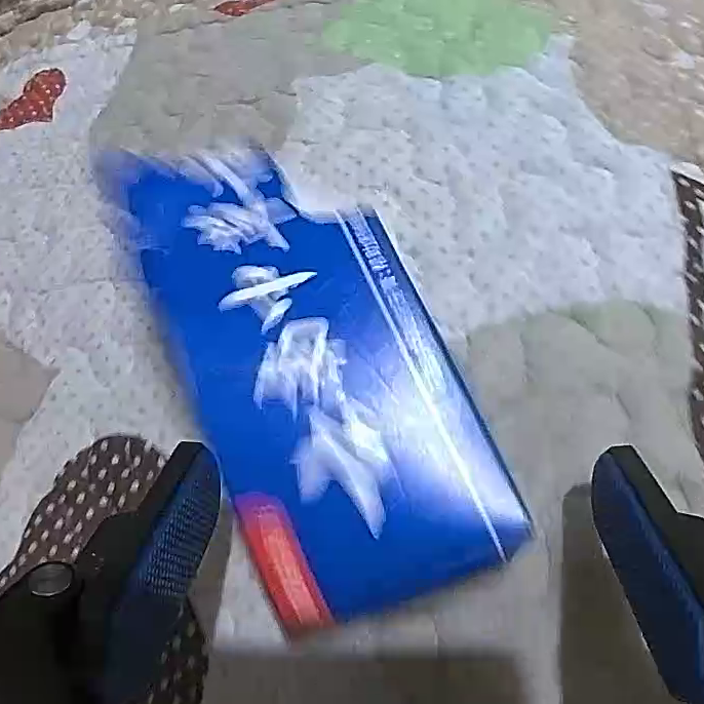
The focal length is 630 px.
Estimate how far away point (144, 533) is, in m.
0.09
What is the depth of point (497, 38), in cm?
20.6
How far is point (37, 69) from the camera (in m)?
0.26
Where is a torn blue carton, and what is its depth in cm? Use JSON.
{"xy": [366, 477], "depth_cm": 13.3}
